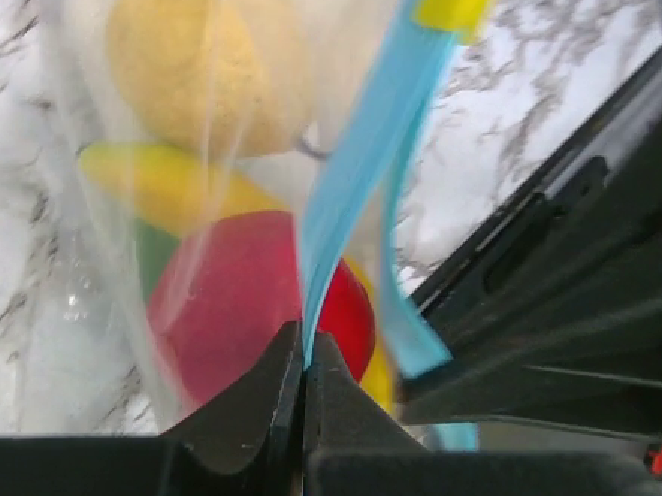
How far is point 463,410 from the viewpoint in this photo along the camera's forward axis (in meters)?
0.17

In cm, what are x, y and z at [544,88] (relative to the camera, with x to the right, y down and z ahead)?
(19.0, -14.1, 52.3)

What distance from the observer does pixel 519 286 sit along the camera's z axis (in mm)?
158

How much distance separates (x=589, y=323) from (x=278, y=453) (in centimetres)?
9.7

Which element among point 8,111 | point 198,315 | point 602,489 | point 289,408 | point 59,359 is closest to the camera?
point 602,489

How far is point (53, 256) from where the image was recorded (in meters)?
0.30

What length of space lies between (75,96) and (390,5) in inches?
8.74

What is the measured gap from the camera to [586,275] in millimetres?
149

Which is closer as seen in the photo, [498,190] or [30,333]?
[30,333]

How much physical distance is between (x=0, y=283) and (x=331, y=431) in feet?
0.86

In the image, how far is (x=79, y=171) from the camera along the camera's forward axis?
0.30 m

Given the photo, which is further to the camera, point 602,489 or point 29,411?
point 29,411

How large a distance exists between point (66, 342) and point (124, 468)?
0.31m

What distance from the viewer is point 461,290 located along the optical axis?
488 millimetres

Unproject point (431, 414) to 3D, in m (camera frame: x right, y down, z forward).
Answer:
(0.028, 0.047, 0.164)

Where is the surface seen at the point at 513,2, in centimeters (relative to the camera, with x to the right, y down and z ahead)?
(14.9, -20.1, 48.5)

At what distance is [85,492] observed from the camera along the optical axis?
0.03 meters

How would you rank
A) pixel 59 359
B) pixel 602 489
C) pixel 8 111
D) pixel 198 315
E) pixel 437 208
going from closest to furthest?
1. pixel 602 489
2. pixel 198 315
3. pixel 8 111
4. pixel 59 359
5. pixel 437 208

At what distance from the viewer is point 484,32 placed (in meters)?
0.47

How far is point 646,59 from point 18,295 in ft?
2.06

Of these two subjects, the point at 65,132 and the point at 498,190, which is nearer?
the point at 65,132

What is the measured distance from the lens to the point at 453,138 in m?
0.46

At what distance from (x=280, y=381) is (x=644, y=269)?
9.4 centimetres
